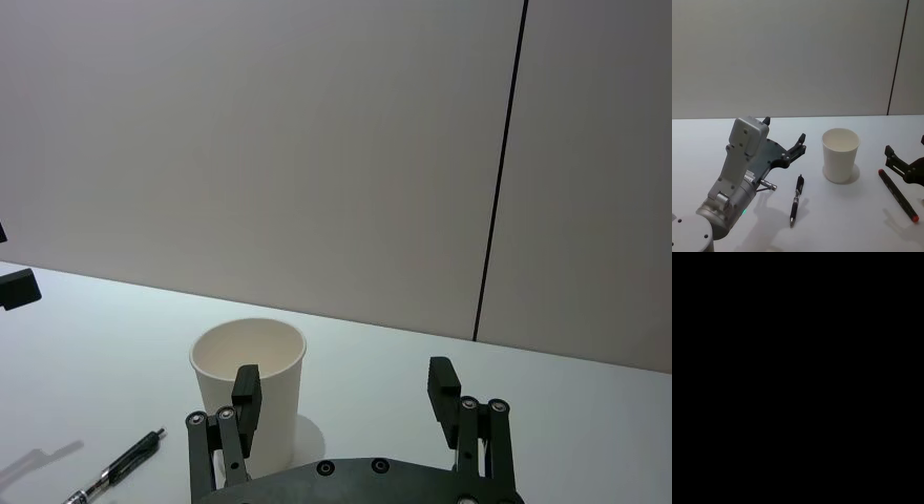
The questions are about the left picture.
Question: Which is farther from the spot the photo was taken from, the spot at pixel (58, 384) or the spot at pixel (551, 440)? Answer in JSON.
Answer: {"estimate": "spot at pixel (58, 384)"}

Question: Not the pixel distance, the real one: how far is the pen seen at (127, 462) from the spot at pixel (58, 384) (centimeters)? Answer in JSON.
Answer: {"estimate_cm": 16.7}

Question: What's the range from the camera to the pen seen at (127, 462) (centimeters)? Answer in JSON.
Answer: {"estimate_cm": 34.0}

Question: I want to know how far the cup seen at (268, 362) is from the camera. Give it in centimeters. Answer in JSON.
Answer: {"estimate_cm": 35.8}

